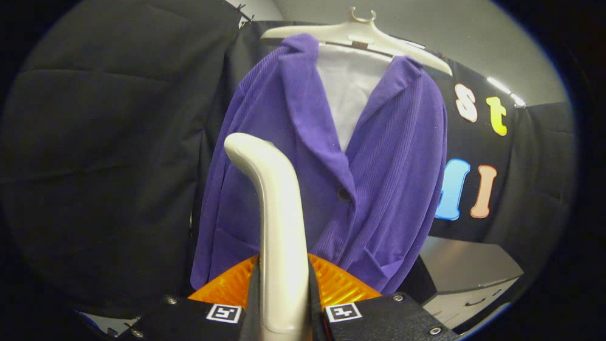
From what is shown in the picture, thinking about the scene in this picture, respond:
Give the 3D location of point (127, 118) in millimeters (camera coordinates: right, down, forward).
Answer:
(-587, -206, 459)

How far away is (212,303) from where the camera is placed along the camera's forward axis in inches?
2.42

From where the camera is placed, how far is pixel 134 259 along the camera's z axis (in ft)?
1.657

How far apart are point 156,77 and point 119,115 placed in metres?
0.226

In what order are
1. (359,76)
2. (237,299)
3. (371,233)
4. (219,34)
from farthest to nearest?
(219,34) → (359,76) → (371,233) → (237,299)

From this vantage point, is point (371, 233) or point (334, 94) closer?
point (371, 233)

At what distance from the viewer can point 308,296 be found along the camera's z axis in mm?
88

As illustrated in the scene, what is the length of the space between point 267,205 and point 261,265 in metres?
0.047

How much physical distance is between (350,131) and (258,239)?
0.219 m

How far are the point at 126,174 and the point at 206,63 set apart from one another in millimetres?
668

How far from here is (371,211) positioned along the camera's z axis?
0.247 meters

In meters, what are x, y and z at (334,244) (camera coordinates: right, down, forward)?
(0.043, 0.110, 0.244)

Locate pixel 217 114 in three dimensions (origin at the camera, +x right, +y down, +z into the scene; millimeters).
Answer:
(-393, -301, 833)

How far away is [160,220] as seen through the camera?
2.089ft

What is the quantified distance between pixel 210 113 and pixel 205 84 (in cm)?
16.7

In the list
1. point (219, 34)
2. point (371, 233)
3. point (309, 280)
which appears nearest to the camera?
point (309, 280)

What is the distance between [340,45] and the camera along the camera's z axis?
274 millimetres

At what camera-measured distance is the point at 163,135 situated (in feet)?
2.035

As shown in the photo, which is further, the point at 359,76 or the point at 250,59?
the point at 250,59

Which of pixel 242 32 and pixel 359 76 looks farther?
pixel 242 32

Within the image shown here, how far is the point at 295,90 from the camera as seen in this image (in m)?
0.239

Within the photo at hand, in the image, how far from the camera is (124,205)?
49.2 centimetres

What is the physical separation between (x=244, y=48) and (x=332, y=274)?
1.184 m
